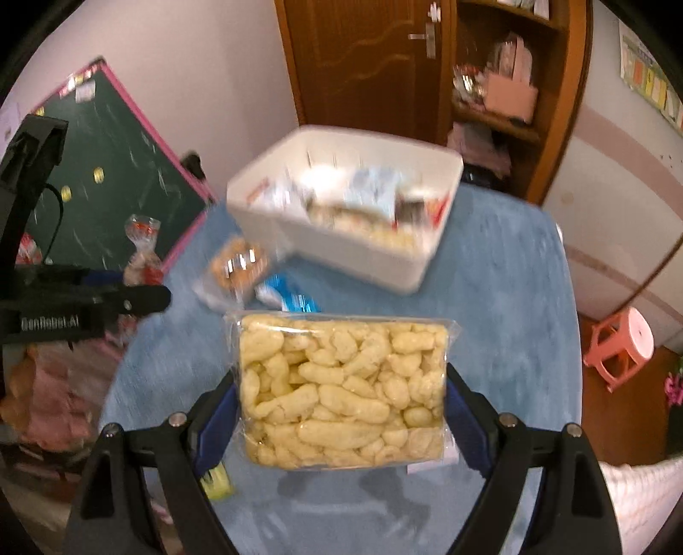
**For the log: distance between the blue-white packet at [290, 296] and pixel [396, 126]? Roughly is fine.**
1378 mm

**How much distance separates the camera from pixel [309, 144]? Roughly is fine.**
462 mm

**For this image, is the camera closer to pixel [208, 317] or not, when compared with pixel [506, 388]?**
no

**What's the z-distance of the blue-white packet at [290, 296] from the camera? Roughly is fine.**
310 mm

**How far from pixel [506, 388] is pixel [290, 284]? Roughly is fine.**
295 mm

